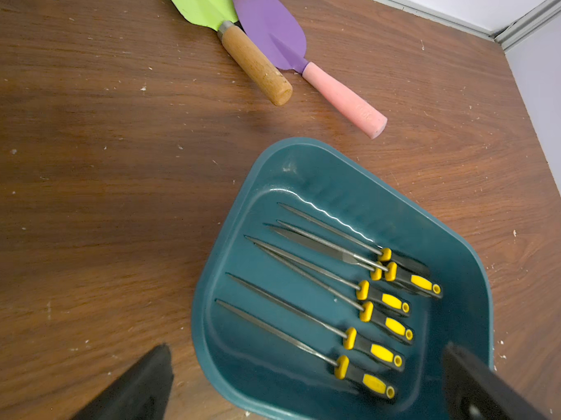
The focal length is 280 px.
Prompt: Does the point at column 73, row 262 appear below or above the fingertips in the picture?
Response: above

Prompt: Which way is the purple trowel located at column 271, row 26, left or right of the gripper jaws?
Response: left

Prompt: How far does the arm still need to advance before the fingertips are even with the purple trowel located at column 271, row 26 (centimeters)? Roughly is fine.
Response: around 28 cm

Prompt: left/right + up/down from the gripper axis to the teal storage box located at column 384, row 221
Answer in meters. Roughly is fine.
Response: right: 0.08 m, down: 0.05 m

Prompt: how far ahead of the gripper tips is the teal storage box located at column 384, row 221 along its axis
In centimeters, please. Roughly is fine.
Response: around 16 cm

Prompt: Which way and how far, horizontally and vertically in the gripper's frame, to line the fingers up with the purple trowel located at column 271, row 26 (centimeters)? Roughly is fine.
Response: left: 3 cm, up: 10 cm

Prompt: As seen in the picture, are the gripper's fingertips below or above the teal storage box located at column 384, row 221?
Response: below

